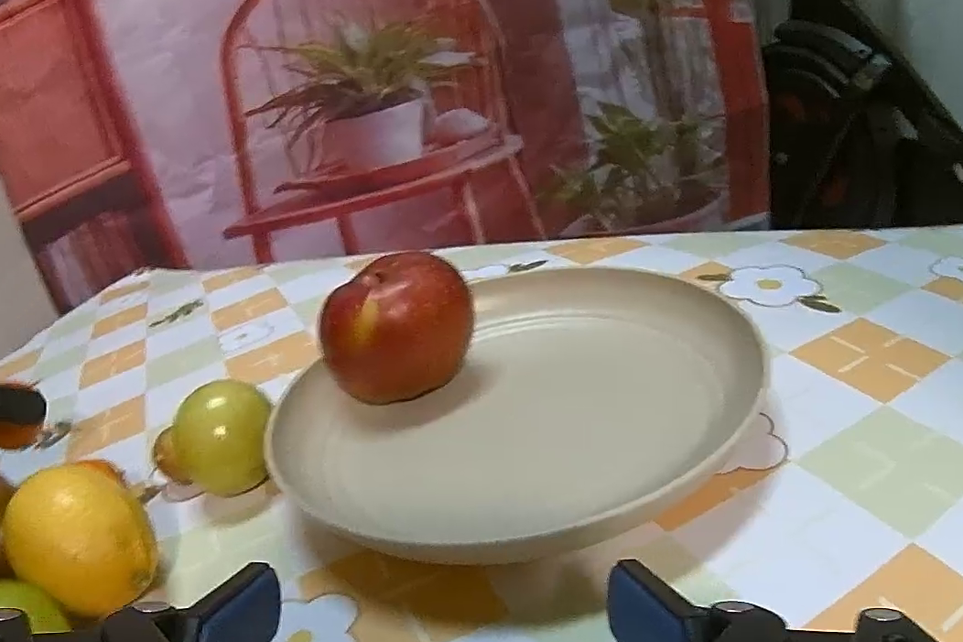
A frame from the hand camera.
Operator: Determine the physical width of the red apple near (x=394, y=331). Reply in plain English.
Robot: A gripper closing on the red apple near (x=394, y=331) needs an opening of about 6.6 cm.
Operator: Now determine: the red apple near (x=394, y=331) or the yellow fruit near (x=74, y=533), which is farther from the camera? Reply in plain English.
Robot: When the red apple near (x=394, y=331) and the yellow fruit near (x=74, y=533) are compared by camera distance, the farther is the red apple.
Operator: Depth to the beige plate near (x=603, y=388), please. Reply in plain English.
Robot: Seen from the camera, the beige plate near (x=603, y=388) lies at a depth of 27.3 cm.
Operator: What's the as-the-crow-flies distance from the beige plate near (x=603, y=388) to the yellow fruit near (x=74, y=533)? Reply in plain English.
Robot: The actual distance between the beige plate near (x=603, y=388) and the yellow fruit near (x=74, y=533) is close to 20.8 cm.
